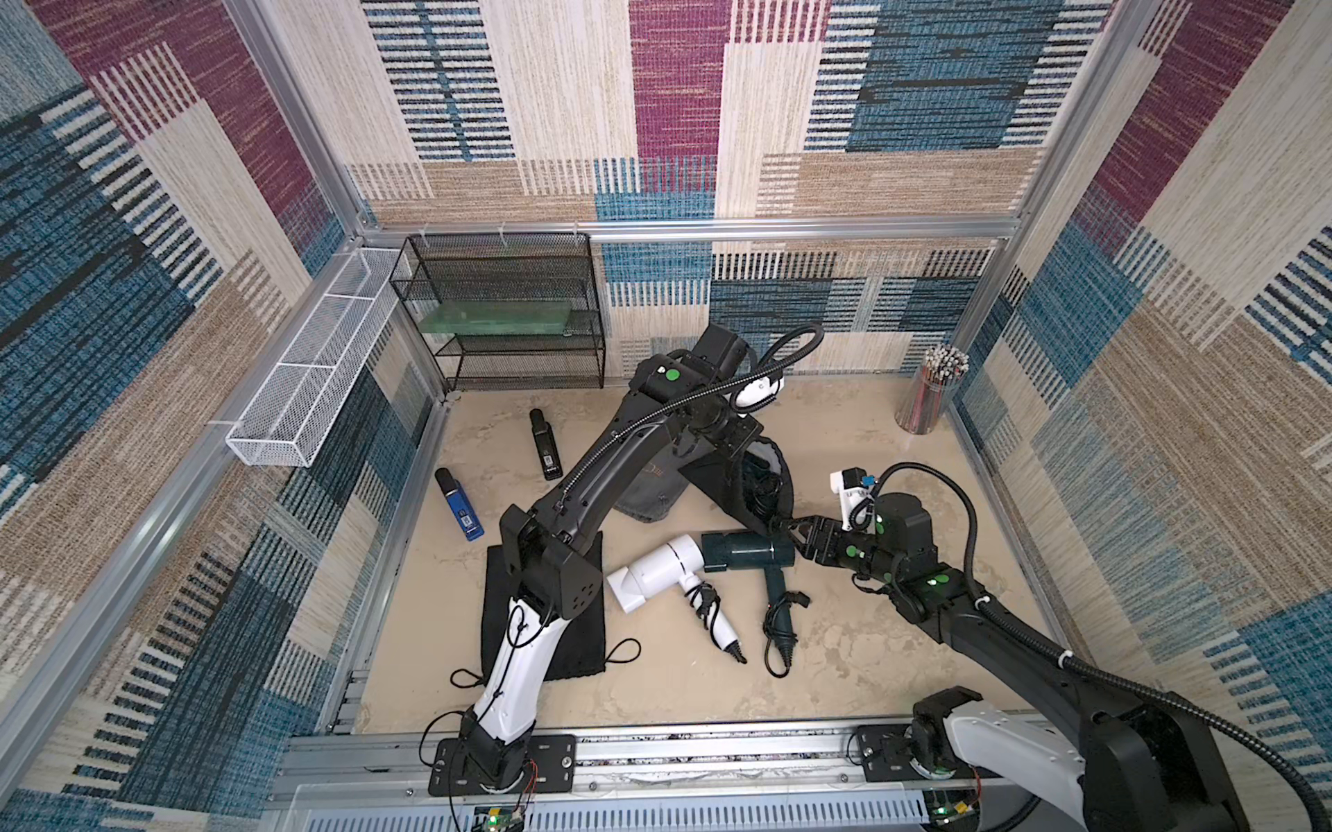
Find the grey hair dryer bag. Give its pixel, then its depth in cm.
(649, 494), 102.8 cm
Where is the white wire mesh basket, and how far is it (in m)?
(288, 417), 0.720 m
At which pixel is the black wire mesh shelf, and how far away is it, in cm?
(493, 310), 108.9 cm
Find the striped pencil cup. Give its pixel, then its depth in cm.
(920, 410), 108.0 cm
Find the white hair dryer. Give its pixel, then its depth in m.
(655, 567), 0.889 m
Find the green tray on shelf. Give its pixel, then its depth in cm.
(460, 318), 100.6 cm
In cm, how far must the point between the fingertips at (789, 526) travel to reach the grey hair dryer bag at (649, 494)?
29.8
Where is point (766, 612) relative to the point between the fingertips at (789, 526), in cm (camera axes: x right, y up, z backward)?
-3.5, -14.4, -1.9
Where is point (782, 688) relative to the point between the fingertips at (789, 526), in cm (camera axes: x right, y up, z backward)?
-1.7, -24.6, 3.0
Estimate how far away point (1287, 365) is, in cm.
56.5
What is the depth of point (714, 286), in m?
1.091
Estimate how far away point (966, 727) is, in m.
0.618
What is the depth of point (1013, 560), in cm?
98.6
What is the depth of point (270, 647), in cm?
74.6
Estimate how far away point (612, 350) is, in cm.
119.9
